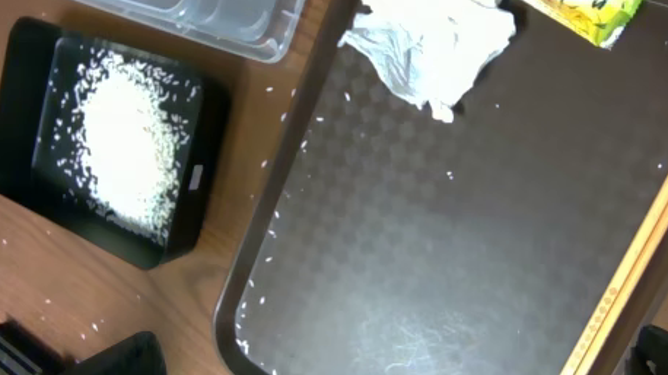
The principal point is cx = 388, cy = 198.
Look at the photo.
- Find x, y, z, in m, such that the tissue is at the fingertip point plus (x, y, z) along the camera axes x right, y down, z forward.
= 0.034, -0.151, 0.233
